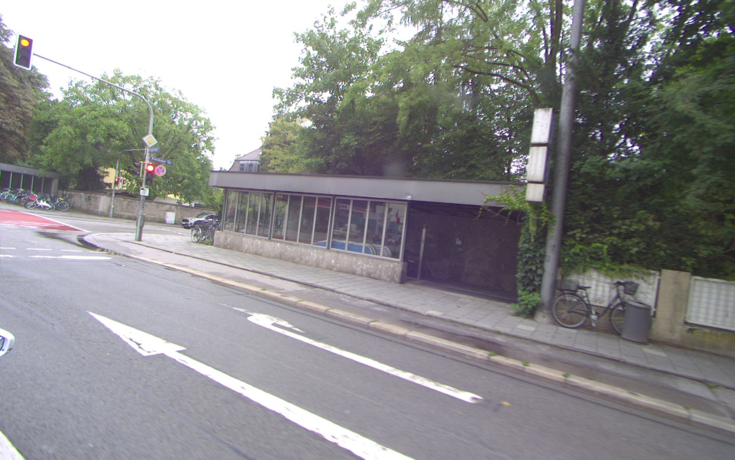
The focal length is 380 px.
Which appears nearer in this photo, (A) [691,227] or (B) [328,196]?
(A) [691,227]

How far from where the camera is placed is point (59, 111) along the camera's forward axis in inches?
1199

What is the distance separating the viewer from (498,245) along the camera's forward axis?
45.0ft

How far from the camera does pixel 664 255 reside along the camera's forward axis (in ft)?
25.3

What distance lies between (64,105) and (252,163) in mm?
28387

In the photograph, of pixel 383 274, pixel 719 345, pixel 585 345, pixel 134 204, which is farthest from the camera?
pixel 134 204

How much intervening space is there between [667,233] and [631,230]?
2.03 ft

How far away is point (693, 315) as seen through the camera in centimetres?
759

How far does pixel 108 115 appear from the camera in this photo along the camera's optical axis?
31195 millimetres

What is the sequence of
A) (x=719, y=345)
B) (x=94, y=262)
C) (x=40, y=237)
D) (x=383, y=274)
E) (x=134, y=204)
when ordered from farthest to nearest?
(x=134, y=204) → (x=40, y=237) → (x=383, y=274) → (x=94, y=262) → (x=719, y=345)

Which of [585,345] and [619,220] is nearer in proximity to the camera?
[585,345]

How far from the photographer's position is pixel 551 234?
27.6ft

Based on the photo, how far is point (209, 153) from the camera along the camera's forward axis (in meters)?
39.6

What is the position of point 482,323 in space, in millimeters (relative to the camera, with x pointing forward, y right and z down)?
(7644, 2284, 1615)

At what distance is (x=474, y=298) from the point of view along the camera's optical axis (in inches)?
408

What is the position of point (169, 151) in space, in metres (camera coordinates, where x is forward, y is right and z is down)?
(38.28, -20.23, -8.59)

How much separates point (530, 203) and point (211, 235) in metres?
13.2

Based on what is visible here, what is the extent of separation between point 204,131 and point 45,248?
29463 mm

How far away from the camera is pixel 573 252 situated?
8.57 metres

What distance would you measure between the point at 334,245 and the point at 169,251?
5736 mm

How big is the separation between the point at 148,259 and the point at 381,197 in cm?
695

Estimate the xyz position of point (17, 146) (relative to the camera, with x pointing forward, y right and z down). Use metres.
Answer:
(42.87, -39.88, -10.23)

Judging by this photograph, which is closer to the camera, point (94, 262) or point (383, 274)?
point (94, 262)
